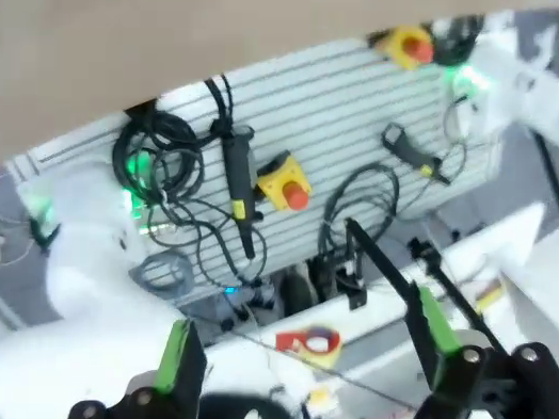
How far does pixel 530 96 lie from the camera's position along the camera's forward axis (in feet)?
1.913

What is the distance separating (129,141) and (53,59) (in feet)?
0.696

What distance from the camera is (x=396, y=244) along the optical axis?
3.201 feet

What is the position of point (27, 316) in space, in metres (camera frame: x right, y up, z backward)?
(-1.352, -0.570, -1.711)

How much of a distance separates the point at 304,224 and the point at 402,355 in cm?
74.4

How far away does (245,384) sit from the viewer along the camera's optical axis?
966 millimetres

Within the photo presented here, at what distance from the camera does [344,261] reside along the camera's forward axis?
35.24 inches

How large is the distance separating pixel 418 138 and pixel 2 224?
1.661 m

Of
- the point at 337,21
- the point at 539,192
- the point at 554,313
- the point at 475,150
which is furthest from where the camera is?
the point at 539,192

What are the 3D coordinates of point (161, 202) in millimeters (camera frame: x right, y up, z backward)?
(-193, 13, -611)

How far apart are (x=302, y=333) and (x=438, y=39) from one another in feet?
2.350

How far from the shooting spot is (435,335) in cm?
10.6

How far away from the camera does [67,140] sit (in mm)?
552

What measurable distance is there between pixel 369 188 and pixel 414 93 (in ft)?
0.754

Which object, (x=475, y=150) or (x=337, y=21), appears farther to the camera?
(x=475, y=150)

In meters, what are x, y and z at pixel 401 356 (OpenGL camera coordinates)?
(0.436, -0.518, -1.253)

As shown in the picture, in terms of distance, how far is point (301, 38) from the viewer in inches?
17.92

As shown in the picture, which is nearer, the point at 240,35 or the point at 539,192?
the point at 240,35

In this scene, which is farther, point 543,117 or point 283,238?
point 283,238

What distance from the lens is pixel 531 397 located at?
77mm

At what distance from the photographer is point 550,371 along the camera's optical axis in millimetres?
80

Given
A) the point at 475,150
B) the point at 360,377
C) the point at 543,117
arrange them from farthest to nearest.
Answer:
1. the point at 360,377
2. the point at 475,150
3. the point at 543,117

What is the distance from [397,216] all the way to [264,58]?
591mm
